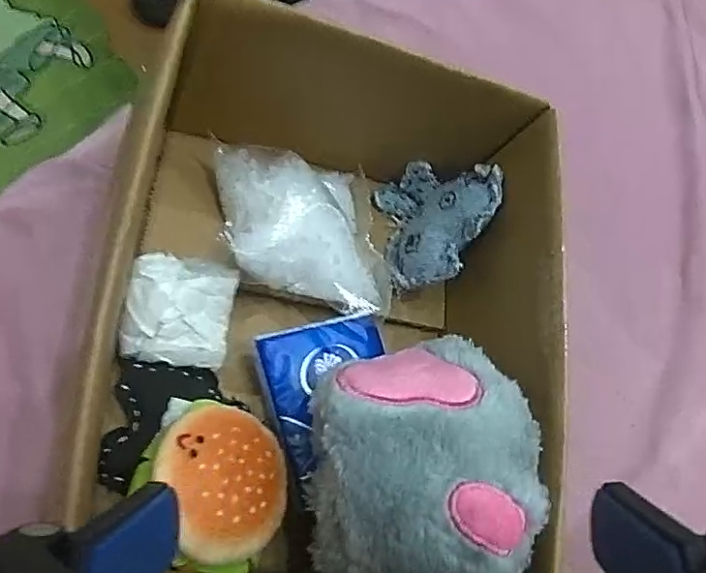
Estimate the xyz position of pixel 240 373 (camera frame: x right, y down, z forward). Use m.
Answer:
(-0.046, 0.035, 0.292)

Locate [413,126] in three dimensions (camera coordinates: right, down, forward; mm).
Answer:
(25, -69, 305)

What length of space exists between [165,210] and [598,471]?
0.780 feet

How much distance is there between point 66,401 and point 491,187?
0.192 meters

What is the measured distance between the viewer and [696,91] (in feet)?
1.498

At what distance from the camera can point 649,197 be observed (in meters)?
0.410

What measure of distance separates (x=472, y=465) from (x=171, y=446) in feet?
0.311

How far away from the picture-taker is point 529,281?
270 mm

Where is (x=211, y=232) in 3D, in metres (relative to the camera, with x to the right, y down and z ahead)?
(-0.061, -0.023, 0.306)

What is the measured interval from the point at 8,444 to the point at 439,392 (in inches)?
6.43

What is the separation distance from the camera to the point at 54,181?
0.983ft

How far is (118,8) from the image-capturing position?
2.938 feet

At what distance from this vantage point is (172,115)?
1.010ft

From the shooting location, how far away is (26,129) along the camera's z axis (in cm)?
78.8

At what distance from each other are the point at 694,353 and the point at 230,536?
0.929 feet

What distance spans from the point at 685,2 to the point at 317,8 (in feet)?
0.998

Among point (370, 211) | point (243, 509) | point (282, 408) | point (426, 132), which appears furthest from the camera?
point (370, 211)

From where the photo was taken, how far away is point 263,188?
28.7 centimetres

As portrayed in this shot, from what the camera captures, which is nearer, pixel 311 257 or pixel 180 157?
pixel 311 257

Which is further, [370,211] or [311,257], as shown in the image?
[370,211]

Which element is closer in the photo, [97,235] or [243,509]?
[243,509]

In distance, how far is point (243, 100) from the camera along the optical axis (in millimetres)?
297

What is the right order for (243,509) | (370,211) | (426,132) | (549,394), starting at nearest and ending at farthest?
(243,509), (549,394), (426,132), (370,211)
